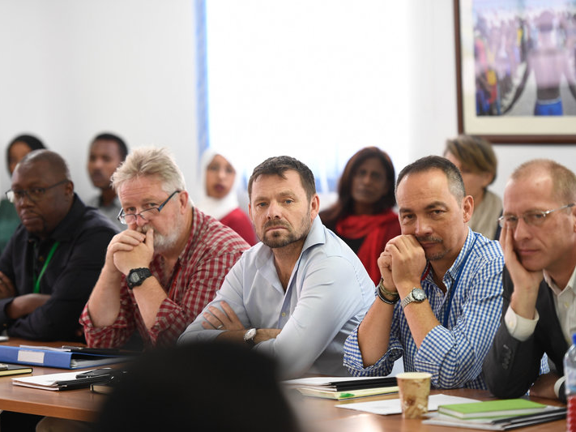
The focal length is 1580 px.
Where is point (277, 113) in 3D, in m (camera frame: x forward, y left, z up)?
(11.34, 0.08, 0.74)

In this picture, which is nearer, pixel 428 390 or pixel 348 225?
pixel 428 390

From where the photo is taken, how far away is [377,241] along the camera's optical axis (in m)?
8.77

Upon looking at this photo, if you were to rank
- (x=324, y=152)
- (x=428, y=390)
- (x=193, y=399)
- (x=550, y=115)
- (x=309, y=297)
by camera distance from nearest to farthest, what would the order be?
(x=193, y=399), (x=428, y=390), (x=309, y=297), (x=550, y=115), (x=324, y=152)

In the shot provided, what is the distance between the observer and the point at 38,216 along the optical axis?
7418 mm

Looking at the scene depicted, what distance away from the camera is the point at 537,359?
4.15 m

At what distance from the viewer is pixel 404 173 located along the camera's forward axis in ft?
16.6

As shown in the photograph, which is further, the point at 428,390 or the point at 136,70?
the point at 136,70

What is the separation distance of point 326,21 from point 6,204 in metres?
2.60

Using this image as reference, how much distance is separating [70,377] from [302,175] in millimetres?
1297

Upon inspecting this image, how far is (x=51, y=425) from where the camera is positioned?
514 centimetres

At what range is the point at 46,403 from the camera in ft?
14.1

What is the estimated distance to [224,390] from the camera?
1140 millimetres

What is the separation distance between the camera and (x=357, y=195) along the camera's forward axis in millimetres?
9250

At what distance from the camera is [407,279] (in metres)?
4.72

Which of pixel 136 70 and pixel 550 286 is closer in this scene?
pixel 550 286

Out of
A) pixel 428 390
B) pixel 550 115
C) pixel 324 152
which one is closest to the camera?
pixel 428 390

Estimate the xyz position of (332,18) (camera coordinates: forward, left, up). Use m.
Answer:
(10.83, -0.31, 1.35)

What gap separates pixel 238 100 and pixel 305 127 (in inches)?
28.1

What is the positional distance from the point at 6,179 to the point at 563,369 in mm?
8609

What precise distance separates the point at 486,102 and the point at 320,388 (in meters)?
5.50

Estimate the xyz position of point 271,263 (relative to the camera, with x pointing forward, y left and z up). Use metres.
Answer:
(5.82, 0.06, -0.18)

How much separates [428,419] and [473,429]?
222 mm
